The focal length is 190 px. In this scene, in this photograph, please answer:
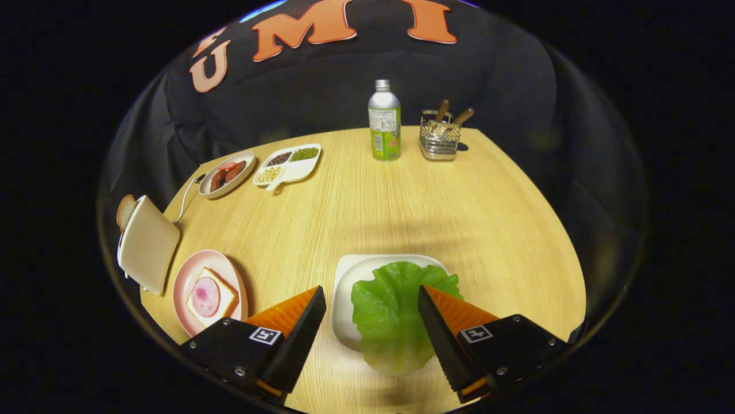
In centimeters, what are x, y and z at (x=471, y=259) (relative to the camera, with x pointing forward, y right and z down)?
(23.6, 13.9, 7.2)

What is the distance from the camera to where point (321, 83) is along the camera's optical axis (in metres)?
0.471

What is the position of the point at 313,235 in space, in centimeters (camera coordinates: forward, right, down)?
(28.4, -9.5, 3.7)

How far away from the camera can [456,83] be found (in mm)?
447

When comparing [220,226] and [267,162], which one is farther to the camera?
[267,162]

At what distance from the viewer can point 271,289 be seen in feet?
0.726

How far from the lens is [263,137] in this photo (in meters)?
0.657

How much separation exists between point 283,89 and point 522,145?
1016 mm

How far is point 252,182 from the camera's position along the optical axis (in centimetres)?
39.8

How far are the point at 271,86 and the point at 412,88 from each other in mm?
509

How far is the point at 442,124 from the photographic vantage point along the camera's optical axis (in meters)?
0.320

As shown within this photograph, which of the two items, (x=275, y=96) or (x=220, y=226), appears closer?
(x=220, y=226)

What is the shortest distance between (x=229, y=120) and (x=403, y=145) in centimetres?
79.5

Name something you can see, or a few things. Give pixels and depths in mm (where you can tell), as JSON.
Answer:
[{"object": "bread", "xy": [225, 298], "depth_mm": 171}, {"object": "pink plate", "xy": [184, 282]}, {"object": "toaster", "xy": [147, 245]}, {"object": "table", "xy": [401, 207], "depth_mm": 309}, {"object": "white tray", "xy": [344, 299], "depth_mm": 202}]

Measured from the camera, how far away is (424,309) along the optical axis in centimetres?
12.0

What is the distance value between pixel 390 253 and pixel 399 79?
0.613 meters

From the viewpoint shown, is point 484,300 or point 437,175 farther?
point 437,175

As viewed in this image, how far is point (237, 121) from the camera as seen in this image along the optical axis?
0.571m
